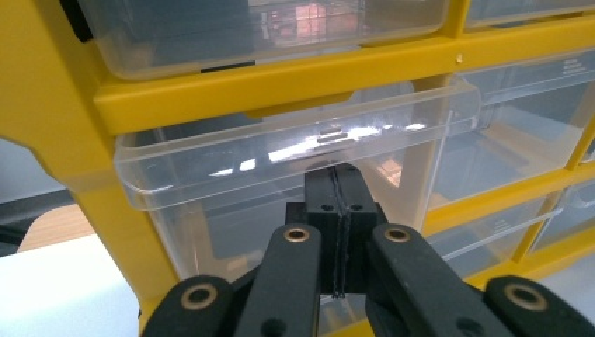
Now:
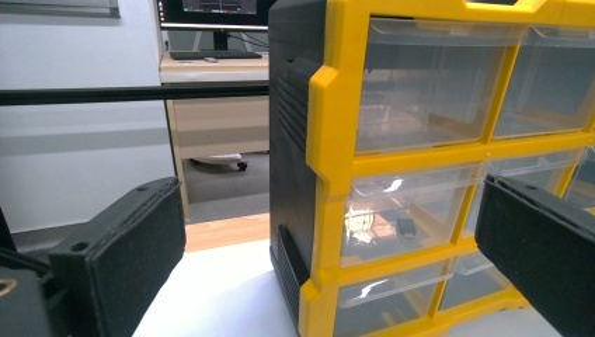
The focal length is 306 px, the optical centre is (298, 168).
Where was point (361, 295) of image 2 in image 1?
hidden
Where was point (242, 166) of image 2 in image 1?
hidden
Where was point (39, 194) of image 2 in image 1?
[15, 163]
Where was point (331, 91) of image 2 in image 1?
out of view
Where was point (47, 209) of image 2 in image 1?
[27, 178]
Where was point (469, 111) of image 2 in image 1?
out of view
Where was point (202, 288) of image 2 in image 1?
[103, 281]
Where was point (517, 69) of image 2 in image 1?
out of view
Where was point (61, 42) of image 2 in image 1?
out of view
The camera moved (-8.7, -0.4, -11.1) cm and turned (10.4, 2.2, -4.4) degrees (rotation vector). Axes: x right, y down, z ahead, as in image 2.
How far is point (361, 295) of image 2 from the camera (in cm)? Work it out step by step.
In image 1: hidden, so can't triangulate
Estimated depth: about 24.4 cm
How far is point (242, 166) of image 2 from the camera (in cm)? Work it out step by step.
In image 1: hidden, so can't triangulate
Estimated depth: about 198.5 cm
